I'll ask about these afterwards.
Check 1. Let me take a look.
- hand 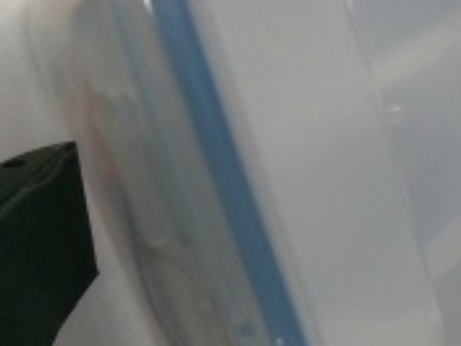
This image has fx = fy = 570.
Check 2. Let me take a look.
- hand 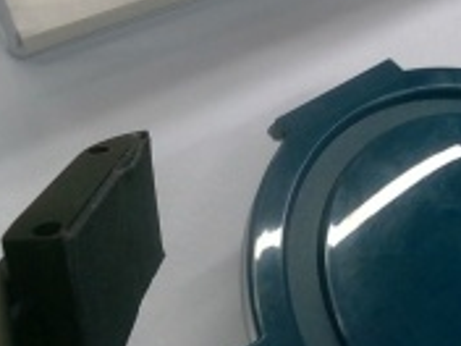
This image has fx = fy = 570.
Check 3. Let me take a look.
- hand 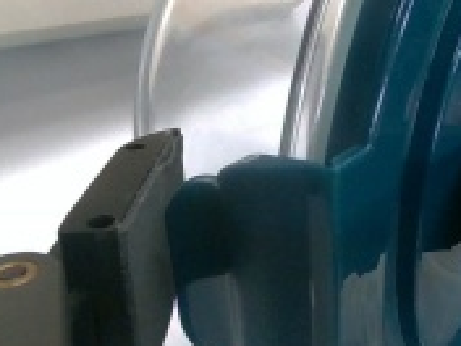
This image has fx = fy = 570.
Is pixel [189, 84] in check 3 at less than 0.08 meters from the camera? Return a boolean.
false

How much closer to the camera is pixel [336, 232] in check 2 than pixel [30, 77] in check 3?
0.114 meters

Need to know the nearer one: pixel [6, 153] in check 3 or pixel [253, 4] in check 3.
pixel [253, 4] in check 3

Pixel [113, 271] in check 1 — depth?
0.127 meters

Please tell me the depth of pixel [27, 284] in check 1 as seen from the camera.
0.079 meters

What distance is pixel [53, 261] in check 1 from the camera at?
0.085 meters

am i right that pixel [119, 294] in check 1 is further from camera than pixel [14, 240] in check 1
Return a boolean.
true

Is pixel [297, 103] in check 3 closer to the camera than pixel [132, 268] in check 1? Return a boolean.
true

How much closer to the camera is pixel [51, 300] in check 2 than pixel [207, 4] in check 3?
0.055 meters

